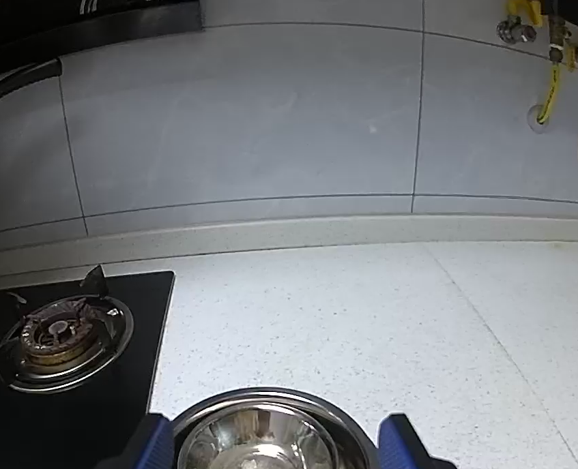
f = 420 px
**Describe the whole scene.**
This is a kitchen counter with a pale speckled top and a grey tiled wall behind it. A black gas stove is on the left, and shiny metal bowls sit one inside the other at the bottom between the gripper's fingers. Yellow piping and metal fittings are on the wall at the upper right.

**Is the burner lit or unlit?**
The burner is unlit, with no flame showing.

**Which sits in front relative to the camera, the shiny steel bowl at (259, 463) or the spot at pixel (366, 162)?**
The shiny steel bowl at (259, 463).

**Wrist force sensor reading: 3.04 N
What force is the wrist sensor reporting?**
The wrist sensor is reporting 3.04 N.

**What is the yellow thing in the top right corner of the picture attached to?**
Metal valve fittings on the wall

**Along the viewing direction, how far away is the spot at pixel (449, 244)?**
Around 728 mm.

**Guess how far the spot at pixel (150, 396) is from the lens.**
Around 405 mm.

